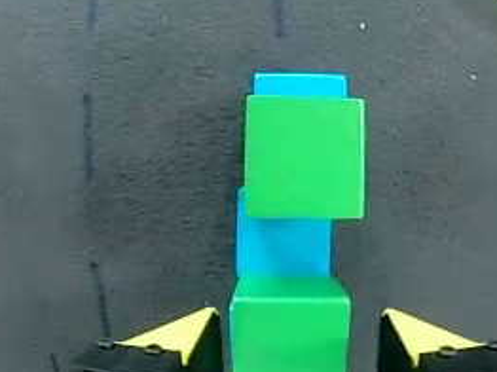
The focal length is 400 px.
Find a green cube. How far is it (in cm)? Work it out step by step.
Location: (304, 150)
Endpoints: (245, 156), (365, 156)
Apparent size = 365 - 245 = 120 px
True size ≈ 3.0 cm
Distance = focal length × true size / apparent size = 400 × 3.0 / 120 = 10.0 cm
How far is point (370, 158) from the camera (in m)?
0.159
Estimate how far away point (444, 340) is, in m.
0.081
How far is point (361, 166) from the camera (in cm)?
9.9
